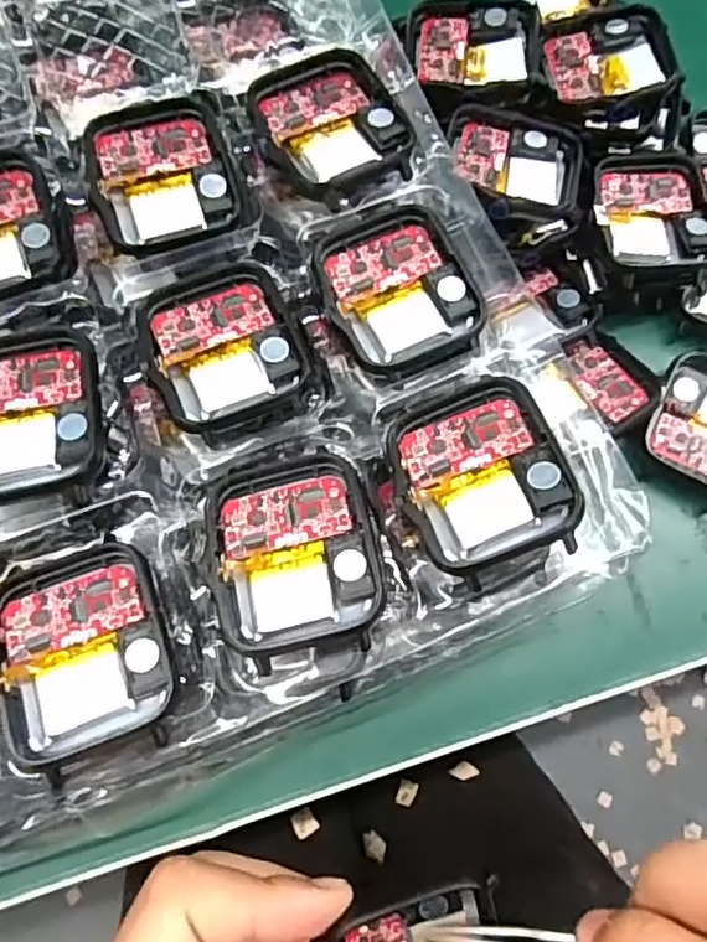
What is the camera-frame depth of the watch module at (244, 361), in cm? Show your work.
Edges: (190, 275), (262, 426)
Physical span across the view ≈ 4.3 cm
Apparent span = √((262 − 190)² + (426 − 275)²) = 167 px
Focal length ≈ 710 px
Distance = focal length × physical span ÷ apparent span = 710 × 4.3 ÷ 167 = 18.3 cm
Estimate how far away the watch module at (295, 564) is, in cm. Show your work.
Edges: (267, 463), (267, 675)
Physical span across the view ≈ 4.8 cm
Apparent span = 675 − 463 = 212 px
Distance = focal length × physical span ÷ apparent span = 710 × 4.8 ÷ 212 = 16.1 cm
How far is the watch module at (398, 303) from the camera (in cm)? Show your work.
Edges: (362, 213), (450, 359)
Physical span across the view ≈ 4.5 cm
Apparent span = √((450 − 362)² + (359 − 213)²) = 170 px
Distance = focal length × physical span ÷ apparent span = 710 × 4.5 ÷ 170 = 18.8 cm
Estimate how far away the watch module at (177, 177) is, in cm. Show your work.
Edges: (89, 199), (229, 152)
Physical span across the view ≈ 4.1 cm
Apparent span = √((229 − 89)² + (199 − 152)²) = 148 px
Distance = focal length × physical span ÷ apparent span = 710 × 4.1 ÷ 148 = 19.7 cm
